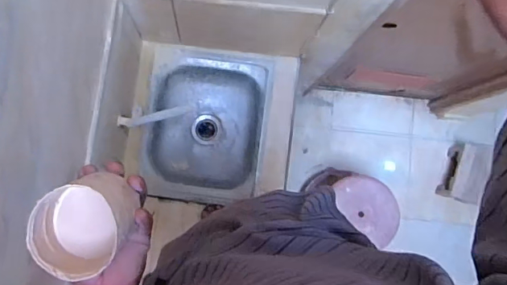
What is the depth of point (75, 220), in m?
0.42
